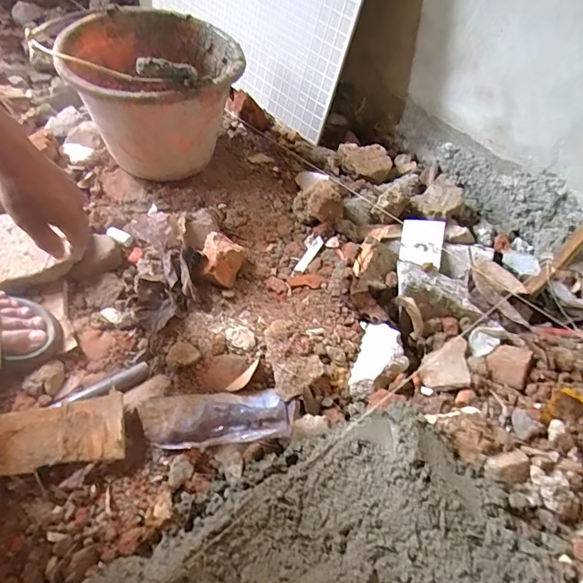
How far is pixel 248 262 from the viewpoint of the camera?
650mm

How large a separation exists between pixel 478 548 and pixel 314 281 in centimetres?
37.9

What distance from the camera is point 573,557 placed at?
1.329 feet

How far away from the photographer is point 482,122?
0.73 meters

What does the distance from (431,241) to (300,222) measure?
218 mm

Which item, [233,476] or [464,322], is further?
[464,322]

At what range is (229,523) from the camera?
1.296 feet

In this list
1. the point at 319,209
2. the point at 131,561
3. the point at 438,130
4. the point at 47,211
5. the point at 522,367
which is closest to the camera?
the point at 131,561

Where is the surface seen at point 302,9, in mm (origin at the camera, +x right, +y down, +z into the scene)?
(20, -512, 752)

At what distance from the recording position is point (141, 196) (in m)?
0.74

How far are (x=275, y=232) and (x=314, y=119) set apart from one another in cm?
29.0

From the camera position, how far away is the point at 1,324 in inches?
20.01

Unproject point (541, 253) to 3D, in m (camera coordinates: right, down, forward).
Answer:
(0.408, -0.063, 0.675)

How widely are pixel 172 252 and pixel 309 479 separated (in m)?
0.36

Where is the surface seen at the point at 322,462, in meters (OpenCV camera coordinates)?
(0.032, 0.177, 0.428)

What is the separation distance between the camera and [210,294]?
1.913 ft

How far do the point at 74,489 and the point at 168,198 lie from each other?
1.633ft

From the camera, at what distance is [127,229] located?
652 millimetres

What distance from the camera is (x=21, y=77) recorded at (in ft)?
3.41

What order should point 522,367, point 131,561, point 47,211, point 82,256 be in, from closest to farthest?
point 131,561
point 47,211
point 522,367
point 82,256

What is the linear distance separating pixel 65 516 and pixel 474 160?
2.578ft

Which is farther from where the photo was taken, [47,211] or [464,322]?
[464,322]

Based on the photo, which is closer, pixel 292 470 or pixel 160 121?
pixel 292 470
